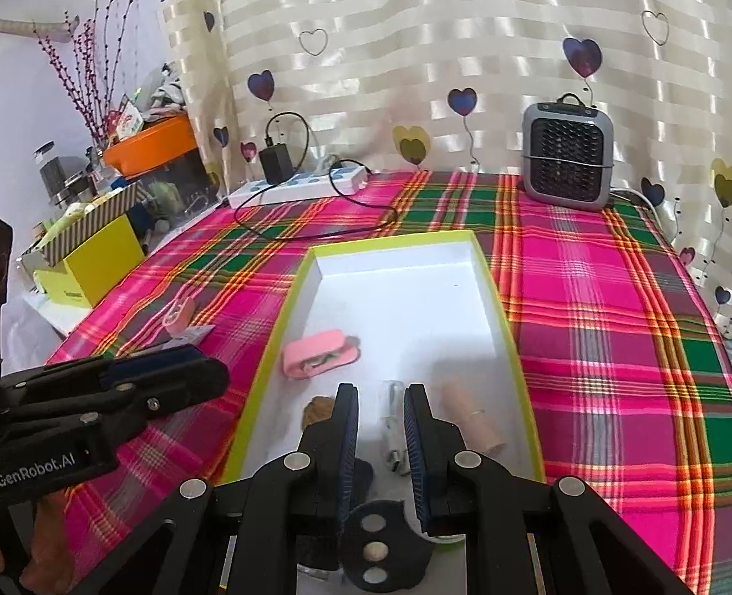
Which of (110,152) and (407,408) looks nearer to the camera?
(407,408)

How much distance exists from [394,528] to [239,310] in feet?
0.832

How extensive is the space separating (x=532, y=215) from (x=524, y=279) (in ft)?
0.459

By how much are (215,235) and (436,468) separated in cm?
51.8

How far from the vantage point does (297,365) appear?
22.4 cm

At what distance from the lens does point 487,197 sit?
42.8cm

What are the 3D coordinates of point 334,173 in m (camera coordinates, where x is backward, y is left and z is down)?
(-0.533, 0.052, -0.203)

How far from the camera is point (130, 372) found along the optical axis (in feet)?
0.460

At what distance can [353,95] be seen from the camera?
496 mm

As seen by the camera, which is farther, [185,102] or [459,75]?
[185,102]

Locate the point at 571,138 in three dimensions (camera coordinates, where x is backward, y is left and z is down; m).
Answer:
(-0.319, -0.239, -0.190)

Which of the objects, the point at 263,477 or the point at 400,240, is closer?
the point at 263,477

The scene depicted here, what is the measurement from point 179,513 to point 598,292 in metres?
0.307

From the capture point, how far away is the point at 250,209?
0.569m

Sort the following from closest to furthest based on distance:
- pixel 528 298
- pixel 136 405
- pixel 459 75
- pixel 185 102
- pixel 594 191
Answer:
pixel 136 405
pixel 528 298
pixel 594 191
pixel 459 75
pixel 185 102

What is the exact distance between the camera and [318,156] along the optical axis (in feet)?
1.923

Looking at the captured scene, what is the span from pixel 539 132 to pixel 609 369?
11.67 inches

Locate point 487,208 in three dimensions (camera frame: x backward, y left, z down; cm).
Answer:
(-40.0, -15.0, -11.2)

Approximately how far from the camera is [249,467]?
0.539 ft

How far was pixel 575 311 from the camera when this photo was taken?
0.232 meters

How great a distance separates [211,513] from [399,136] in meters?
0.562

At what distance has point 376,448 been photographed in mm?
180

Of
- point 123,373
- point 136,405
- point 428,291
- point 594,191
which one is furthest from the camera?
point 594,191
